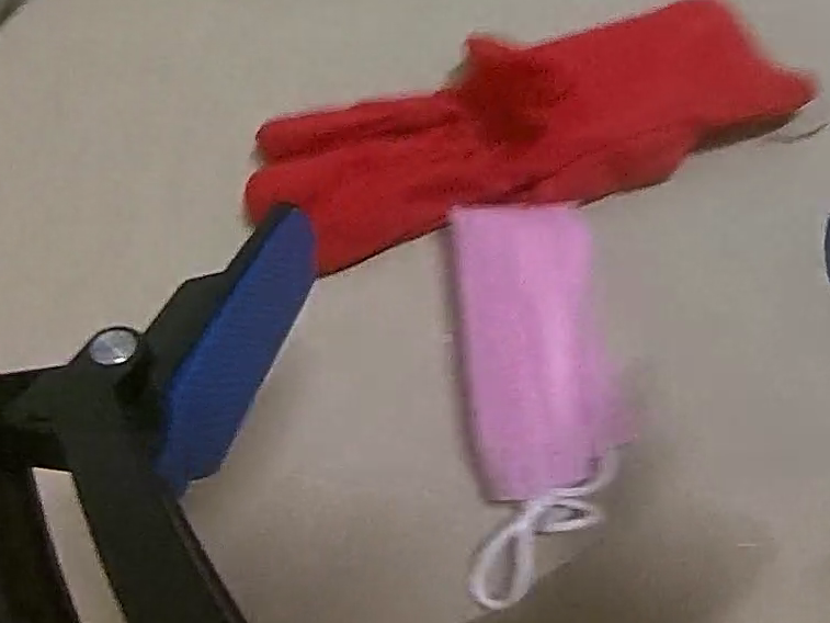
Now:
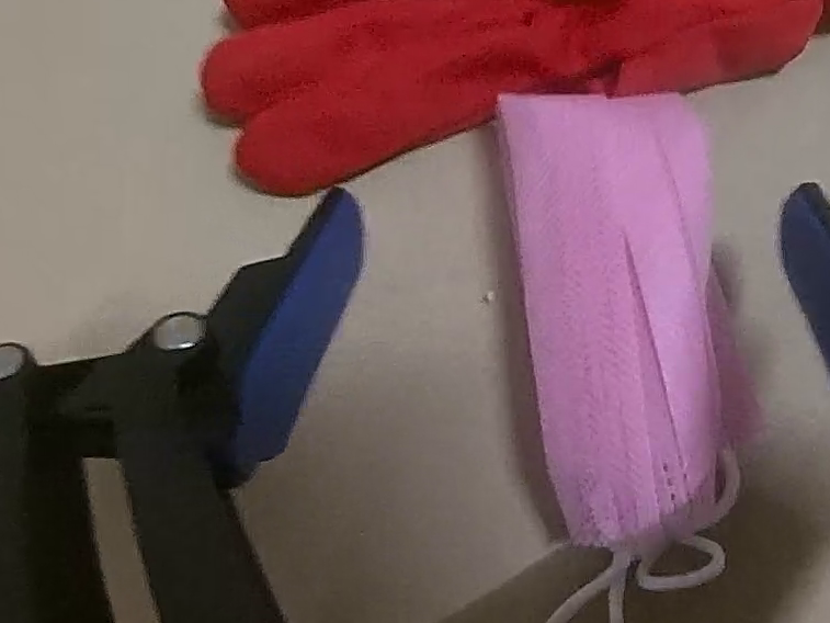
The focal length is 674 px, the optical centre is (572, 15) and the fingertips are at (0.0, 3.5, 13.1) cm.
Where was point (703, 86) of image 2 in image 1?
[597, 197]
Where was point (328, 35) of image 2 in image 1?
[332, 167]
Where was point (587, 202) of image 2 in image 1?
[506, 276]
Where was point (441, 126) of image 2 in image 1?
[411, 229]
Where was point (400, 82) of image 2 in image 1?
[382, 199]
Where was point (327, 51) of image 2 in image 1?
[331, 177]
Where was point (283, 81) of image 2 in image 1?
[300, 199]
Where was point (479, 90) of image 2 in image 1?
[438, 204]
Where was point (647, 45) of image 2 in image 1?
[555, 169]
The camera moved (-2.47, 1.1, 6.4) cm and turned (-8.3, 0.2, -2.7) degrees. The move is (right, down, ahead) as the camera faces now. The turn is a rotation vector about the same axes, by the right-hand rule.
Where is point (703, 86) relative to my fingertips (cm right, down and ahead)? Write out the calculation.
Match in image 1: (597, 197)
Lens distortion: small
Without the rotation = (597, 197) rotated by (8.3, -0.2, 2.7) degrees = (588, 96)
Disparity in x = 588 - 703 = -115 px
Pixels from centre = 588 - 572 = 16 px
Depth = (focal length * move right - pixels from centre * move ahead) / disparity = (674 * (-2.47) - 16 * 6.4) / (-115) = (-1664.78 - 102.4) / (-115) = -1767.18 / (-115) = 15.4 cm
Right of the camera = (x - centre x) * depth / focal length = (703 - 572) * 15.4 / 674 = 3.0 cm
Down from the camera = (y - centre y) * depth / focal length = (86 - 15) * 15.4 / 674 = 1.6 cm
From the fingertips = (right, down, depth) - fingertips = (3.0, 1.6, 15.4) - (0.0, 3.5, 13.1) = (3.0, -1.9, 2.3) cm
If I closed now, would that point be between the fingertips? no
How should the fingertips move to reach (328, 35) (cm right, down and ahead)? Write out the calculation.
Match in image 1: (332, 167)
Lens distortion: too large to triangulate
Depth by eye: about 14.5 cm
Right of the camera: about -5.5 cm
Down from the camera: about 0.5 cm
From the fingertips = (right, down, depth) - fingertips = (-5.5, 0.5, 14.5) - (0.0, 3.5, 13.1) = (-5.5, -3.0, 1.4) cm
If I closed now, would that point be between the fingertips? no
